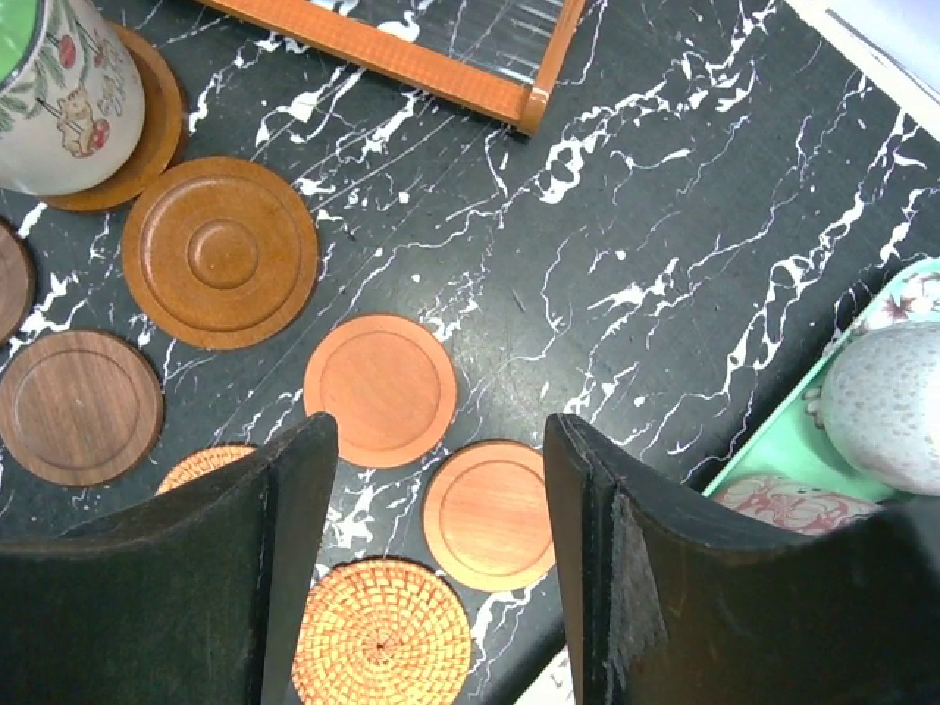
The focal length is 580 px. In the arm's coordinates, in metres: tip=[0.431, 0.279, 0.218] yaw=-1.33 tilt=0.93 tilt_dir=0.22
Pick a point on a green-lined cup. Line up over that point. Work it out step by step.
Green-lined cup: pixel (69, 80)
Where the gripper would land: (437, 403)
Gap right in the picture ≈ -0.153 m
Gap up in the picture ≈ 0.136 m
Picture right, in the arm's axes = (cos(yaw), sin(yaw)) = (cos(-1.33), sin(-1.33)) = (0.238, -0.971)
Picture up, in the arm's axes = (-sin(yaw), cos(yaw)) = (0.971, 0.238)
Move = gap right × picture right + gap up × picture up = -0.153 × (0.238, -0.971) + 0.136 × (0.971, 0.238) = (0.096, 0.181) m
Target = tip + move = (0.431, 0.279) + (0.096, 0.181) = (0.527, 0.460) m
Length of the move = √(0.096² + 0.181²) = 0.205 m
Lined up already (within 0.02 m)? 0.205 ≥ 0.02, so no
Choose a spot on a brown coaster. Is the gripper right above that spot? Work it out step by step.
Brown coaster: pixel (379, 373)
Where the gripper would land: (437, 403)
Gap right in the picture ≈ -0.034 m
Gap up in the picture ≈ 0.018 m
Picture right, in the arm's axes = (cos(yaw), sin(yaw)) = (cos(-1.33), sin(-1.33)) = (0.238, -0.971)
Picture up, in the arm's axes = (-sin(yaw), cos(yaw)) = (0.971, 0.238)
Move = gap right × picture right + gap up × picture up = -0.034 × (0.238, -0.971) + 0.018 × (0.971, 0.238) = (0.009, 0.037) m
Target = tip + move = (0.431, 0.279) + (0.009, 0.037) = (0.440, 0.316) m
Length of the move = √(0.009² + 0.037²) = 0.038 m
Lined up (within 0.02 m)? 0.038 ≥ 0.02, so no
